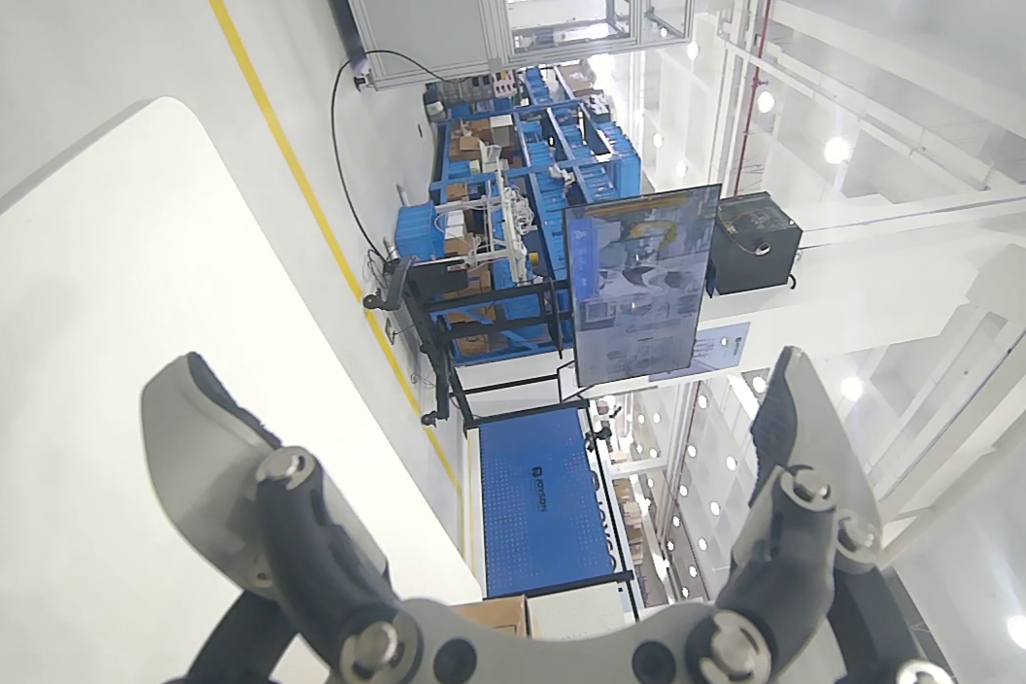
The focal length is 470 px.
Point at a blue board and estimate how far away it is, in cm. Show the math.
Location: (539, 503)
Edges: (517, 418), (551, 586)
Size in the image = √((551 − 517)² + (586 − 418)²) = 171 px
Physical size ≈ 145.0 cm
Depth = focal length × physical size ÷ size in the image = 470 × 145.0 ÷ 171 = 398.5 cm
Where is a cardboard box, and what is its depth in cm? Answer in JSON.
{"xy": [500, 614], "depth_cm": 38.1}
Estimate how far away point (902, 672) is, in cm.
6.0
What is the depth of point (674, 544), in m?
6.07
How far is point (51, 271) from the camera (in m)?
0.18
